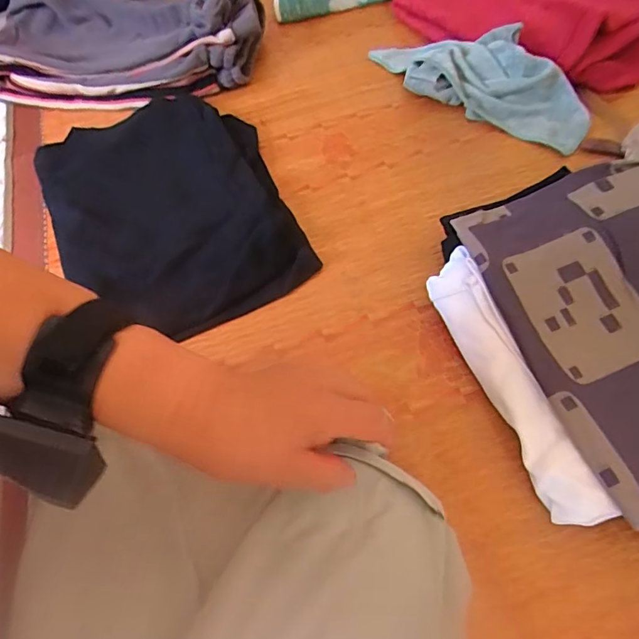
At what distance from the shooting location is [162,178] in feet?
1.871

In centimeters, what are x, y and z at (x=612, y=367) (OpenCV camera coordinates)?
(23.5, 3.8, 37.9)

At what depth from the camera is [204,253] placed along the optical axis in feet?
1.662

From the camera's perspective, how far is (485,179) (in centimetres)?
54.0

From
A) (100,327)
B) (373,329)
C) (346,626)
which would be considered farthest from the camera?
(373,329)

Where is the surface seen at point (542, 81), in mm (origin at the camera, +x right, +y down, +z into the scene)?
(260, -277, 554)

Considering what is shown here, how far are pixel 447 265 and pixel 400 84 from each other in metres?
0.307

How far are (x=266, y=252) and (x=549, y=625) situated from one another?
0.389 m

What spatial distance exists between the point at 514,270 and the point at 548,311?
0.143 feet

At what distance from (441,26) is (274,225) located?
0.416 metres

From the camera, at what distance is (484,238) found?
0.422m

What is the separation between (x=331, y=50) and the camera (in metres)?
0.679

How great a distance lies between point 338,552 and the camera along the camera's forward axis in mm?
310

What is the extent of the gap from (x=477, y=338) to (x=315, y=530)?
211mm

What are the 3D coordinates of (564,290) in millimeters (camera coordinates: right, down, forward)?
(211, -25, 408)

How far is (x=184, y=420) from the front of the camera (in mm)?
246

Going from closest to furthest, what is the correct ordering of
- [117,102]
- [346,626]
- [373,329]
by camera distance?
1. [346,626]
2. [373,329]
3. [117,102]

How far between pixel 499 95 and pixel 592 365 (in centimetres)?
35.6

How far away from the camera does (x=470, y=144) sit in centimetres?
57.2

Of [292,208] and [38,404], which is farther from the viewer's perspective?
[292,208]

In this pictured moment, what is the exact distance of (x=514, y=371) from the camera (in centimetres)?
38.6

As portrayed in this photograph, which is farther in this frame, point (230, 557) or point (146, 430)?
point (230, 557)
